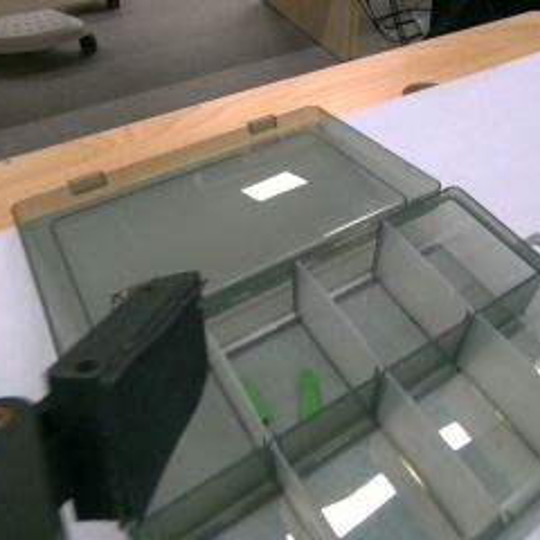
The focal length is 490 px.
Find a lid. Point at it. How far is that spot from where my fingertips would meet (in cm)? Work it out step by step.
Where the fingertips would meet: at (381, 302), depth ≈ 11.4 cm
Lid: at (214, 208), depth ≈ 28.4 cm
Ahead = object depth − fingertip depth = 28.4 − 11.4 = 17.0 cm
Right of the fingertips ≈ -8.2 cm
Down from the fingertips ≈ -4.4 cm
Distance = √(ahead² + right² + down²) = √(17.0² + (-8.2)² + (-4.4)²) = 19.4 cm
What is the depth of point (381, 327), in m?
0.24
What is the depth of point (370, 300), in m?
0.25
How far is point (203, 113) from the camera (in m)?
0.39
